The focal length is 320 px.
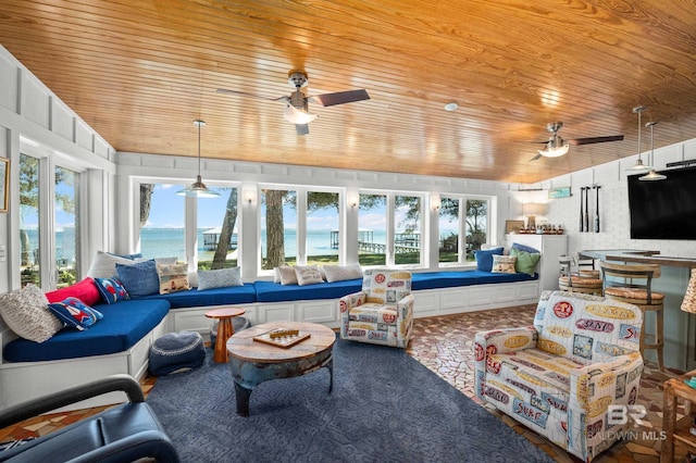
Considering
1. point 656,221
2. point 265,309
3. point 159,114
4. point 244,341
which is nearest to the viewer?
point 244,341

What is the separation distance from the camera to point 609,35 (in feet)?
7.34

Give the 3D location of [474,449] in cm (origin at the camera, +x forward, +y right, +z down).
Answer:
(206, 83, 142)

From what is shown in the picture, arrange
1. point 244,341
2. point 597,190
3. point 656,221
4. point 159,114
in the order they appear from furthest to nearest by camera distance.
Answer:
point 597,190 > point 656,221 > point 159,114 > point 244,341

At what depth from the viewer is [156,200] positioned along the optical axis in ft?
15.9

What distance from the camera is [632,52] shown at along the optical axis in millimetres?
2451

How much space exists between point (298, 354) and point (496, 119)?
3385 mm

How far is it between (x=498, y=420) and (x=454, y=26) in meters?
2.84

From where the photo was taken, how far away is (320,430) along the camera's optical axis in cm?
225

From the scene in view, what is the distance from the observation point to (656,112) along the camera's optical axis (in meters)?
3.65

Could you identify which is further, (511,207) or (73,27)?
(511,207)

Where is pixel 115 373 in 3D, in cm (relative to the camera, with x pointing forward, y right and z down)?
(262, -192, 118)

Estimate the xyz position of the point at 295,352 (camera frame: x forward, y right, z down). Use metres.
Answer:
(2.47, -0.41, 0.95)

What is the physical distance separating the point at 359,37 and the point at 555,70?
5.72 ft

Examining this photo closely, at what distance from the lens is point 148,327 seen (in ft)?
9.95

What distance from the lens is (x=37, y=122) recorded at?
8.97 ft

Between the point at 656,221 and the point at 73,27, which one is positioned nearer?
the point at 73,27

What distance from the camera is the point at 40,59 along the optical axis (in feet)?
8.02

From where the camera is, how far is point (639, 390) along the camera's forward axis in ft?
9.25

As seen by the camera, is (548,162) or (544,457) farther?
(548,162)

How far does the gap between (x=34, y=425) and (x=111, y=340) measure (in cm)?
74

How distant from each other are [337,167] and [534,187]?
4.56 metres

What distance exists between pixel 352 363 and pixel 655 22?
3684mm
